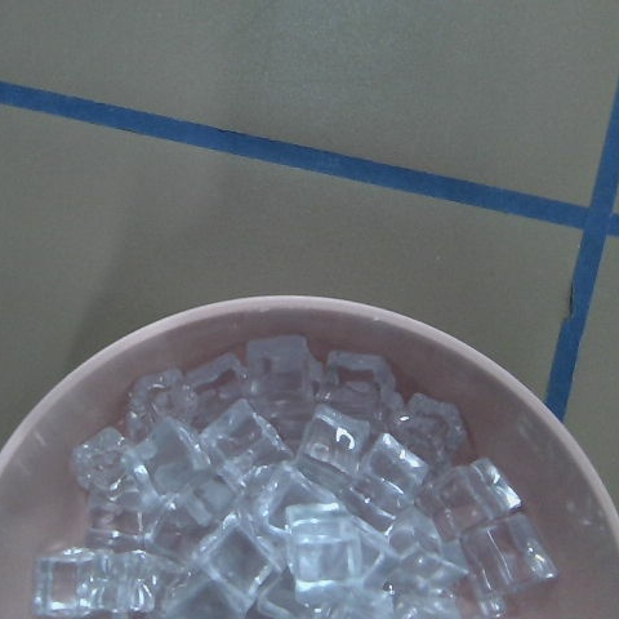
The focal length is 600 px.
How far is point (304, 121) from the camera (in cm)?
27.0
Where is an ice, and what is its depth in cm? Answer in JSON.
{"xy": [470, 495], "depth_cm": 21.3}
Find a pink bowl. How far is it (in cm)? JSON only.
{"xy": [26, 512], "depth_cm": 20.2}
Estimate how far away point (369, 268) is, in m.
0.27
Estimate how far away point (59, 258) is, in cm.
27.5
